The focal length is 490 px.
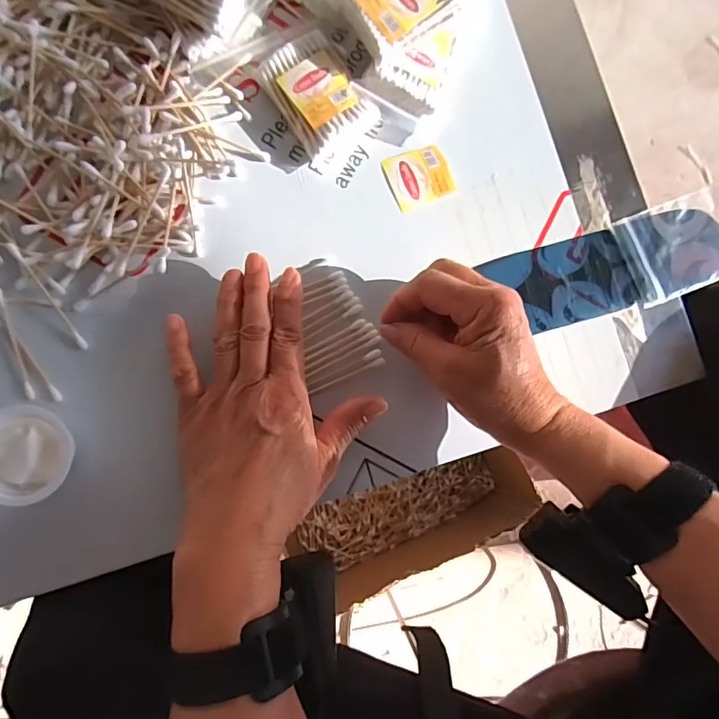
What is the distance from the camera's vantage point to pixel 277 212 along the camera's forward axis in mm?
336

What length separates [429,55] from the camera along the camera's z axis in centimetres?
34.0

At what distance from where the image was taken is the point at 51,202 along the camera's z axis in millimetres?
309

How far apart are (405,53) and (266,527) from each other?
1.032 feet

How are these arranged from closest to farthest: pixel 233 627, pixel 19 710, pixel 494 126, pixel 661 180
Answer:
pixel 233 627, pixel 19 710, pixel 494 126, pixel 661 180

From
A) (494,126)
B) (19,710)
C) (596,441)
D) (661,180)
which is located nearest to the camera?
(596,441)

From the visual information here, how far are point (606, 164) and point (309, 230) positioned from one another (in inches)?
9.06

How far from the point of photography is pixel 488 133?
1.179ft

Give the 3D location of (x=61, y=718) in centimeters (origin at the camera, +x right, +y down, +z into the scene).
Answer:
(-17.4, 21.0, 28.6)

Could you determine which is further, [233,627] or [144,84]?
[144,84]

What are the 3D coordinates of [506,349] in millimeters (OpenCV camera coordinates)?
(79, -5, 263)

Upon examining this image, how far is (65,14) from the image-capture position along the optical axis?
0.314 metres

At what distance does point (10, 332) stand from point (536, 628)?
814 mm

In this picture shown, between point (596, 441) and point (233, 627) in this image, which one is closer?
point (233, 627)

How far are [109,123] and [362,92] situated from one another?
0.556 ft

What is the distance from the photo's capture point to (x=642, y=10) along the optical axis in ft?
2.997

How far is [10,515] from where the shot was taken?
0.987ft

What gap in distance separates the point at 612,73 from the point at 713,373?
85.6 cm

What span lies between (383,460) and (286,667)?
13.1 cm

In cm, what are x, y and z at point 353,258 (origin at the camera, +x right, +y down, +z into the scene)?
(-0.4, -7.0, 33.6)

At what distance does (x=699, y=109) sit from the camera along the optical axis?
0.923 metres

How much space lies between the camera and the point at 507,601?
0.773 m

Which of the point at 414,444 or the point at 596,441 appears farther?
the point at 414,444
